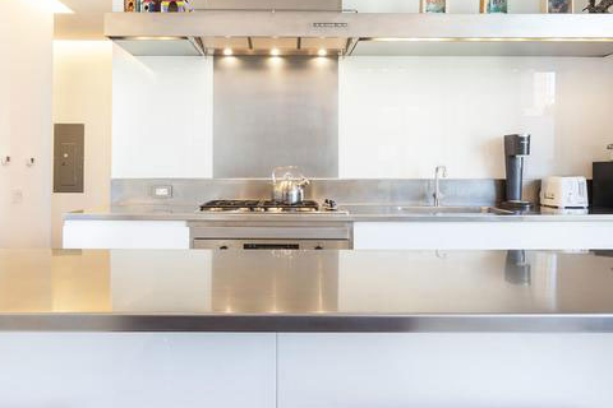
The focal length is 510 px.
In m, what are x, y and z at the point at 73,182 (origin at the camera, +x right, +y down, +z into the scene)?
(-2.71, -0.25, 5.75)

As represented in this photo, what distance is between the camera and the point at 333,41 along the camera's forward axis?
264cm

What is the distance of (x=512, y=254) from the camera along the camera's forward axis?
4.24ft

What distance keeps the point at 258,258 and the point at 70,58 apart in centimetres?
539

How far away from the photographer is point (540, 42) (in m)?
2.72

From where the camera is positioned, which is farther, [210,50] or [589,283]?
[210,50]

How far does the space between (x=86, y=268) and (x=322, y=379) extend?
1.76ft

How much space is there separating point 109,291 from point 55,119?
5546mm

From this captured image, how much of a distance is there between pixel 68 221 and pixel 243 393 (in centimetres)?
181

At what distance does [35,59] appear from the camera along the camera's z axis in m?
4.38

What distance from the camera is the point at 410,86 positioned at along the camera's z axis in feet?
10.0

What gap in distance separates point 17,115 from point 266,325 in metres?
4.30

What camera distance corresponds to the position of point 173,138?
3006 millimetres

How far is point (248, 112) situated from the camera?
3028 mm

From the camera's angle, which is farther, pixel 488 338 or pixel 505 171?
pixel 505 171

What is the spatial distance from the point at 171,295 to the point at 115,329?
0.13m

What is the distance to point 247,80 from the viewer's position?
3.02 metres

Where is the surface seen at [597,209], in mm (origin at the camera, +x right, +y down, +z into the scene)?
(1556, 20, 2856)

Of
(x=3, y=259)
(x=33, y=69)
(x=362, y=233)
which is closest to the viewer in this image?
(x=3, y=259)

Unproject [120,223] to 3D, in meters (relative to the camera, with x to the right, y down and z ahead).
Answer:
(-0.91, 0.09, 2.45)

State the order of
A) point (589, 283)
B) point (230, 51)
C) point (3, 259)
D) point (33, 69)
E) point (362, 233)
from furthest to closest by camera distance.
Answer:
point (33, 69) → point (230, 51) → point (362, 233) → point (3, 259) → point (589, 283)

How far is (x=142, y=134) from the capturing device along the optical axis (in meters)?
2.99

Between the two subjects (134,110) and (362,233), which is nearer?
(362,233)
